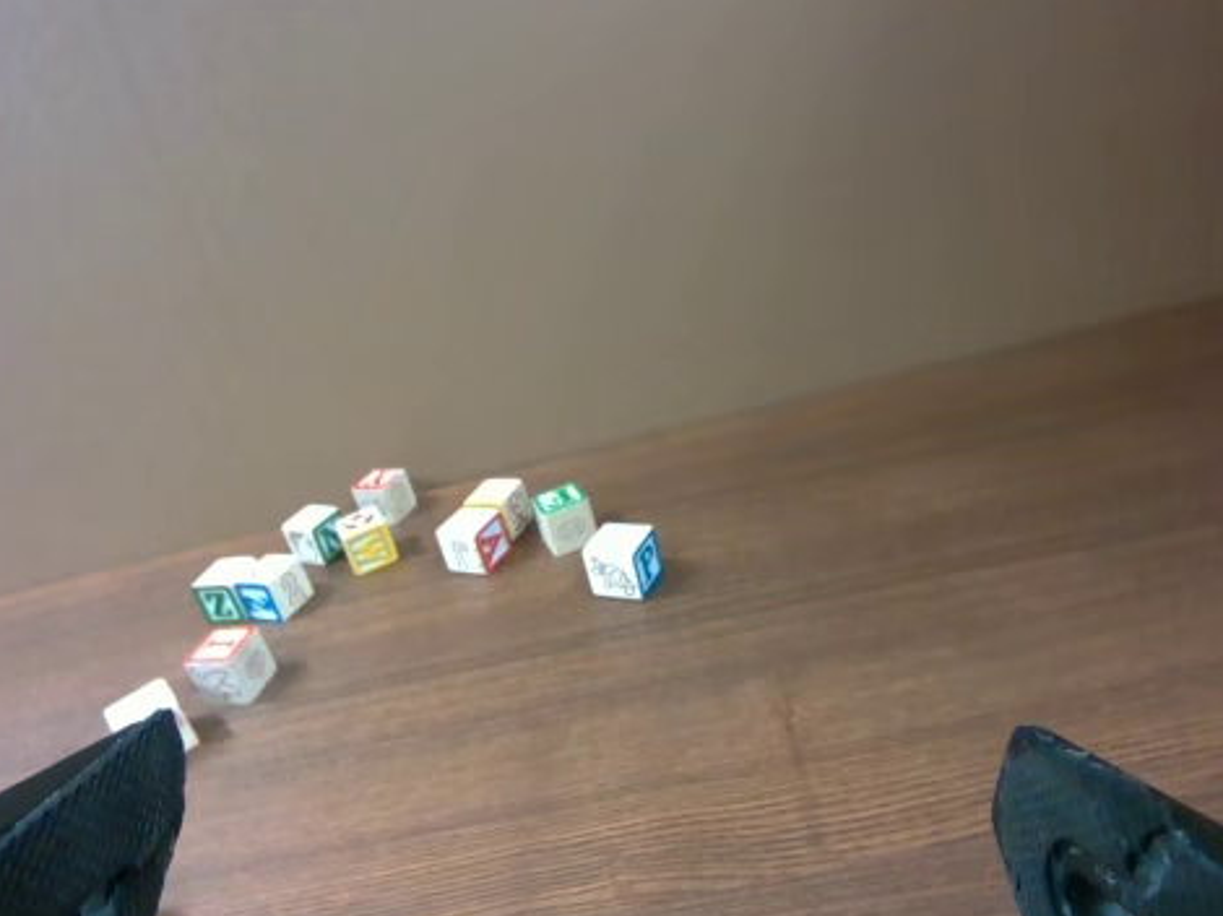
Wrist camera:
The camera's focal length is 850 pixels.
If a divider were set up midway between the pale cube @ 381,493 and the plain engraved cube @ 625,550, which compartment would the plain engraved cube @ 625,550 end up in, from the camera's view: left or right?
a. left
b. right
Answer: b.
Which way does the plain engraved cube @ 625,550 slide in the picture if it's pulled toward the pale cube @ 381,493, left or right?
a. right
b. left
Answer: b.
